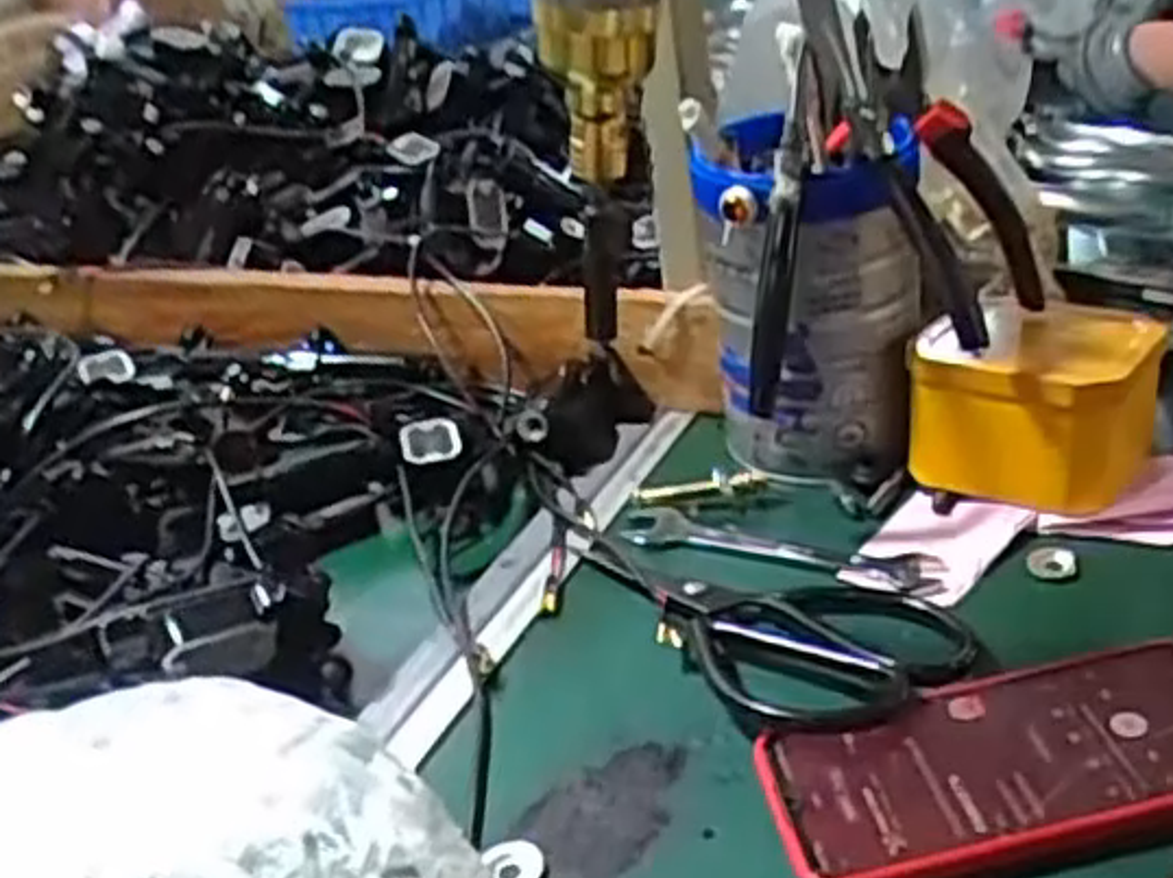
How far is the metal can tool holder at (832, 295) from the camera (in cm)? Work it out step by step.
Endpoints: (781, 113), (832, 479)
Actual span ~ 17.1 cm
Span in the image = sqrt((832 - 781)**2 + (479 - 113)**2) = 370 px
Focal length ~ 1310 px
Depth = focal length * actual span / span in the image = 1310 * 17.1 / 370 = 60.5 cm
